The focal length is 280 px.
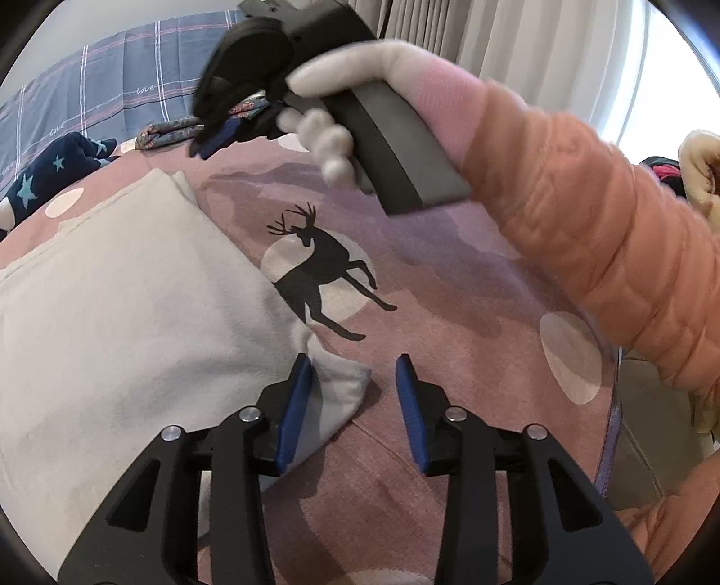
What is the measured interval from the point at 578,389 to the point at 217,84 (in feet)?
0.932

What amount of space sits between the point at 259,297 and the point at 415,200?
0.267 ft

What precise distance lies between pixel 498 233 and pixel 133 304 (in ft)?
0.823

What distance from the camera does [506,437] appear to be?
68 millimetres

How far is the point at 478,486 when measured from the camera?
4.8 cm

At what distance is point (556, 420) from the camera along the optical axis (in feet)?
0.343

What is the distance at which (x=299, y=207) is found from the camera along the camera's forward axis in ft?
0.608

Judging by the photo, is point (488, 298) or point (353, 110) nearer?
point (353, 110)

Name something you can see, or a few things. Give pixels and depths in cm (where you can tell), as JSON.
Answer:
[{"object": "pink bedspread", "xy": [450, 315], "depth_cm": 14.3}, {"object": "cream garment", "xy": [134, 315], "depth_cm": 10.4}, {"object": "orange padded sleeve", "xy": [608, 233]}]

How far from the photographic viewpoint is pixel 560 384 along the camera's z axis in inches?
4.68

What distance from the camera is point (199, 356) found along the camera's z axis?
0.322 ft

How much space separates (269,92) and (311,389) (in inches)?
6.48

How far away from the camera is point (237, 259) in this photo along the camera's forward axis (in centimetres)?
13.2

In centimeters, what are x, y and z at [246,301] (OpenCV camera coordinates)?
(-5.0, 0.4, 11.8)

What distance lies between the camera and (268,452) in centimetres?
6.2

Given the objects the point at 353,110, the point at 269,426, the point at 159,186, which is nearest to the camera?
the point at 269,426

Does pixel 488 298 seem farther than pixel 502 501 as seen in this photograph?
Yes

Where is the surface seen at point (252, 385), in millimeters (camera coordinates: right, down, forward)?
(-41, 37, 100)
